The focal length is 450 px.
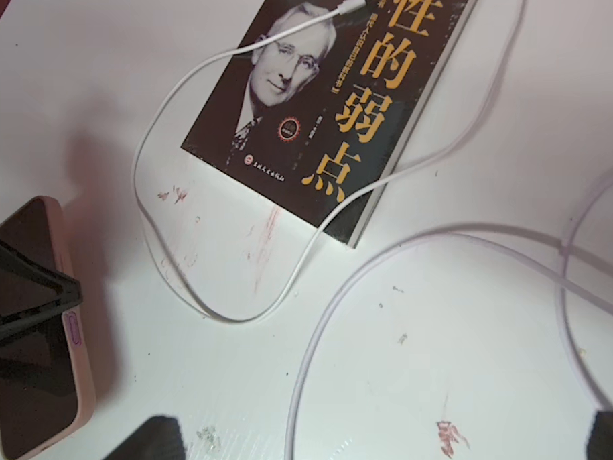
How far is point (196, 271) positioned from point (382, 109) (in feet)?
0.517

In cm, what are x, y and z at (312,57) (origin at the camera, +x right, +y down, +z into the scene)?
(0.5, -10.8, 29.6)

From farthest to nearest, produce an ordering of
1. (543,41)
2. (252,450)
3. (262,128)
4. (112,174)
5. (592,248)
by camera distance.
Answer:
(112,174) → (262,128) → (252,450) → (543,41) → (592,248)

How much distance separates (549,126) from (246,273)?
0.658 ft

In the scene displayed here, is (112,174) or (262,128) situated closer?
(262,128)

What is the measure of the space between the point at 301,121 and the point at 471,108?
0.107m

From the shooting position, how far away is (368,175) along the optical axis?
0.261 m

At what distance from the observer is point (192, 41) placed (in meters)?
0.369

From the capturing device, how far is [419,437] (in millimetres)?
235

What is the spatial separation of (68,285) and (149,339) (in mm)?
59

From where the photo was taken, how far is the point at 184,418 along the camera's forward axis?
29.9 centimetres

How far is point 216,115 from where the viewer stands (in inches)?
12.72

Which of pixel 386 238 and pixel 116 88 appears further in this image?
pixel 116 88

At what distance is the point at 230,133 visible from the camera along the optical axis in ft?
1.030

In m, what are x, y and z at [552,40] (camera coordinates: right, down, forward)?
(0.145, -0.104, 0.239)

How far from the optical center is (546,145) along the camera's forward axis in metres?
0.230

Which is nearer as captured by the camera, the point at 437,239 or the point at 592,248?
the point at 592,248

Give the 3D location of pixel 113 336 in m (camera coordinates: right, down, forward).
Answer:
(-0.126, 0.065, 0.338)

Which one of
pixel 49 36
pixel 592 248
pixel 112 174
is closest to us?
pixel 592 248

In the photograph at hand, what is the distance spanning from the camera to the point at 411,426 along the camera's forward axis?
0.237 m

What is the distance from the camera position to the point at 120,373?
0.328 metres

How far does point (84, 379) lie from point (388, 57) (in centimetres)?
26.0

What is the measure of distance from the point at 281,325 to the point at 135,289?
11.6 centimetres
